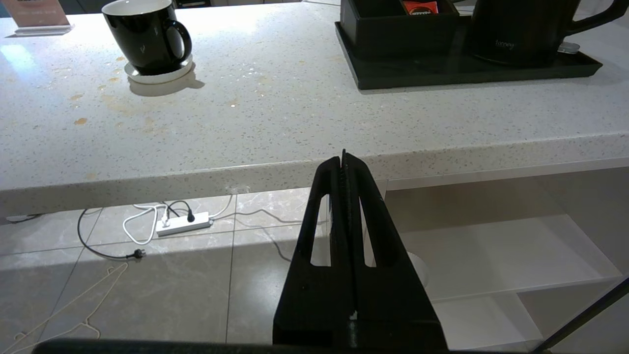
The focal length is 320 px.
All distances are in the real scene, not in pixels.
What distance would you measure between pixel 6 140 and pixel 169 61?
0.217m

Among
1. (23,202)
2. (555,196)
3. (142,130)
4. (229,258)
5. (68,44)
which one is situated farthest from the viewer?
(229,258)

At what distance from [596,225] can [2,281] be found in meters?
1.918

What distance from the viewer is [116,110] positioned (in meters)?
0.416

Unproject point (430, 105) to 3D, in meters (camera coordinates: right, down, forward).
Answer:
(0.145, -0.093, 0.400)

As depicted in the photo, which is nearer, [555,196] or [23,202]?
[23,202]

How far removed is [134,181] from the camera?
314 millimetres

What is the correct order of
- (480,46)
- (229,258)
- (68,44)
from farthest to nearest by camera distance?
(229,258), (68,44), (480,46)

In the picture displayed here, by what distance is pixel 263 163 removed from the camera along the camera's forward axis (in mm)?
327

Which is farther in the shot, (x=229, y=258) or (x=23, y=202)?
(x=229, y=258)

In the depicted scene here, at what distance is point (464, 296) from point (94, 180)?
62.7cm

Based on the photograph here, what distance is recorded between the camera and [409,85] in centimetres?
43.2

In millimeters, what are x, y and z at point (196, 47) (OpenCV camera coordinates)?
(-217, -237, 566)

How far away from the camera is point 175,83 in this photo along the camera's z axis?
0.468m

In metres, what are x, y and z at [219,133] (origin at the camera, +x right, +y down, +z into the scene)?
(-0.114, -0.053, 0.369)

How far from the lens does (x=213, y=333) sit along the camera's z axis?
1064mm

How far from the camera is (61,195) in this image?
1.030 feet

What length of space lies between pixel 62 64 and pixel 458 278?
0.820 meters

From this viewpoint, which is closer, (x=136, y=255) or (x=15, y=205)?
(x=15, y=205)

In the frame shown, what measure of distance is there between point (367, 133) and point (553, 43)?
1.073 feet

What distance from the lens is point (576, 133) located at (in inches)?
13.78

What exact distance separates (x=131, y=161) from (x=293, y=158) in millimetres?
174

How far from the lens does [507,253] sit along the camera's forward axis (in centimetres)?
66.4
